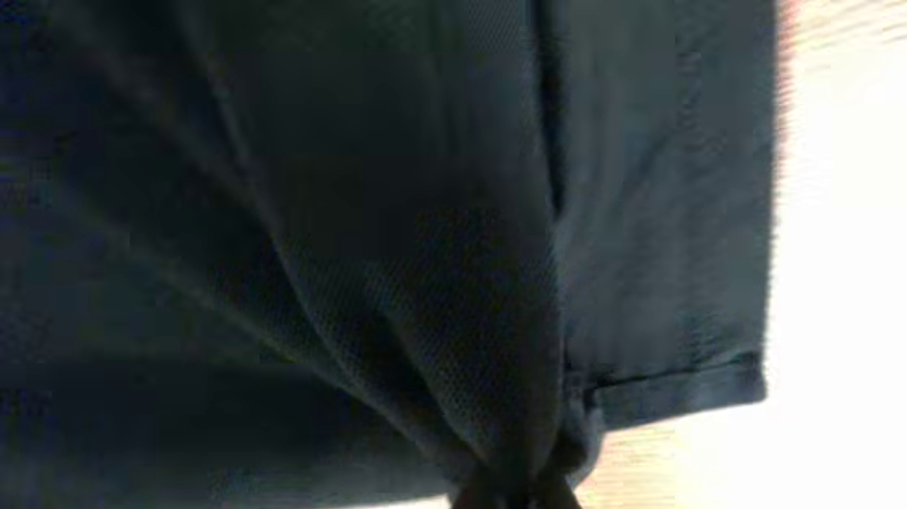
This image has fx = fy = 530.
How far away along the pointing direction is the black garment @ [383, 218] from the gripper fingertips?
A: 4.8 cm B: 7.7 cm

A

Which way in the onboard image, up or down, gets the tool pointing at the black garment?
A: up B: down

A

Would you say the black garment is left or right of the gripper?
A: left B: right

A

